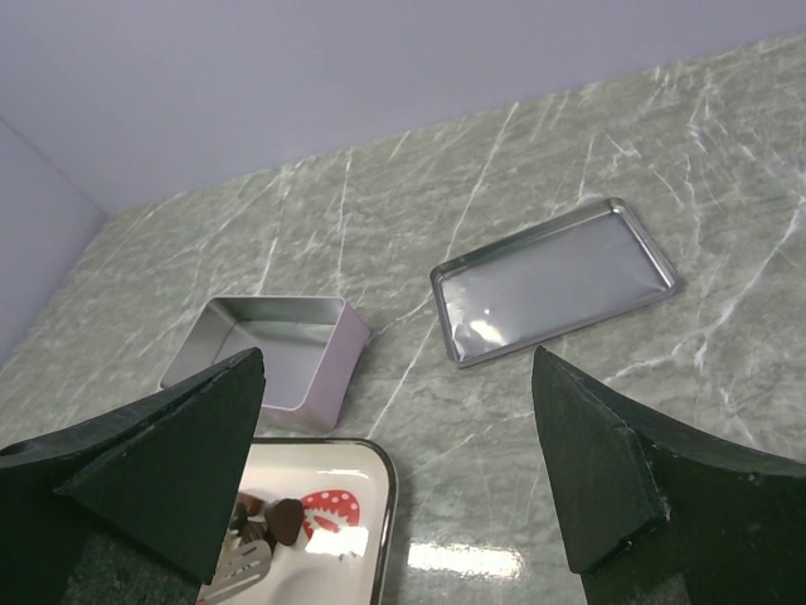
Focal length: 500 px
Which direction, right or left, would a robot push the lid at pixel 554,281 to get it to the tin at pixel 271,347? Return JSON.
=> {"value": "left"}
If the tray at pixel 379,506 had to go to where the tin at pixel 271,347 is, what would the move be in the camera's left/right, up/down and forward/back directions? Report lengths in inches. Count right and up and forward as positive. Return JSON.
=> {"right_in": -5.0, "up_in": 4.0, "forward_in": 6.5}
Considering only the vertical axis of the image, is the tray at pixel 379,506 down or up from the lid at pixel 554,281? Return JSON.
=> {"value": "down"}
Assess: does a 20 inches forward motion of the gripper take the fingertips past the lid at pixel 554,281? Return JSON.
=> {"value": true}
